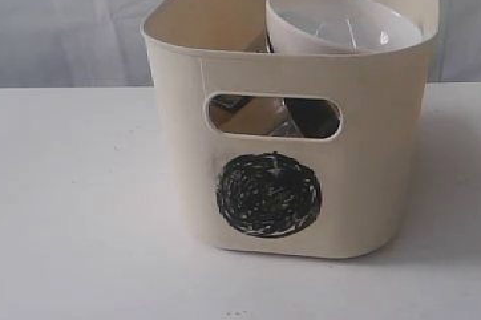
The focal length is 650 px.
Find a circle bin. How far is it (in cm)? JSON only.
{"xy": [261, 193], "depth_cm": 40.5}
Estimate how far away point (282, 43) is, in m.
0.439
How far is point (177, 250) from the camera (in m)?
0.454
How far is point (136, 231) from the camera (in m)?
0.474
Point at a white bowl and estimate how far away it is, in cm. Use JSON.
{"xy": [311, 20], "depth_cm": 47.9}
